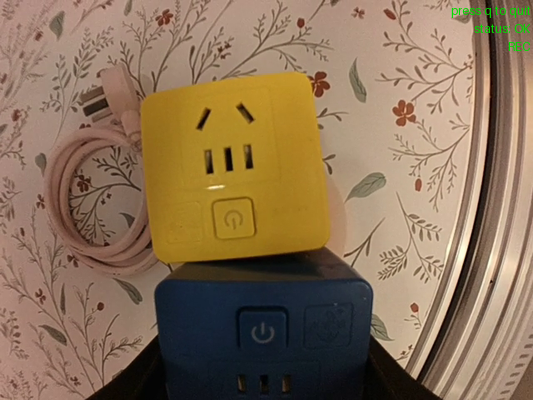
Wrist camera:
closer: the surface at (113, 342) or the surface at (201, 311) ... the surface at (201, 311)
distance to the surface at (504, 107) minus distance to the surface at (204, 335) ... 10 centimeters
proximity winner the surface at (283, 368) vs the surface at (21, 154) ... the surface at (283, 368)
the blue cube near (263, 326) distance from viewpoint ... 7 centimeters
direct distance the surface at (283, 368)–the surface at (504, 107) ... 25 centimeters
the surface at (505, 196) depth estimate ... 17 centimeters
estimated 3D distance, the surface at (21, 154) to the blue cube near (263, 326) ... 25 centimeters
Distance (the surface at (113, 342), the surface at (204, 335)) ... 17 centimeters
